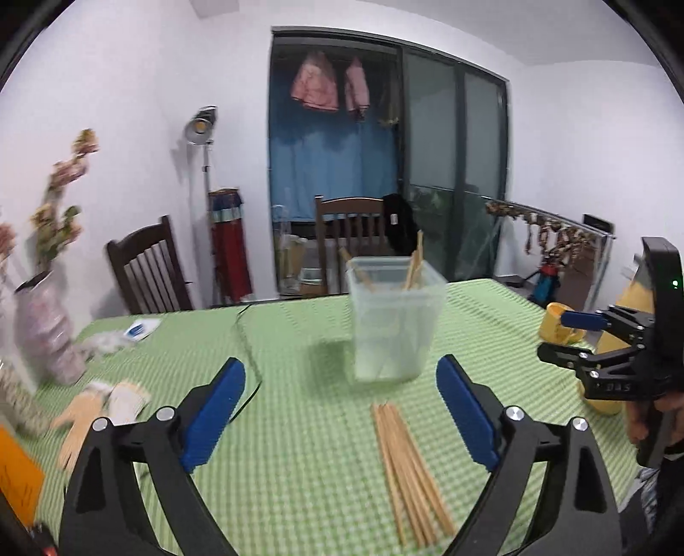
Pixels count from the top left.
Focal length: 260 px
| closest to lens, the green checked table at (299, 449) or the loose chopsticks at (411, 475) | the loose chopsticks |
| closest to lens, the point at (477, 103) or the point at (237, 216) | the point at (237, 216) |
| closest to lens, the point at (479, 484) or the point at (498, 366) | the point at (479, 484) |
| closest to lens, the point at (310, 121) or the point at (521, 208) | the point at (521, 208) |
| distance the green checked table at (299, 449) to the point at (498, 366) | 1.3 ft |
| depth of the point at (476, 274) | 8.4 ft |
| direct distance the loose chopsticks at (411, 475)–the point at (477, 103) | 9.2 ft |
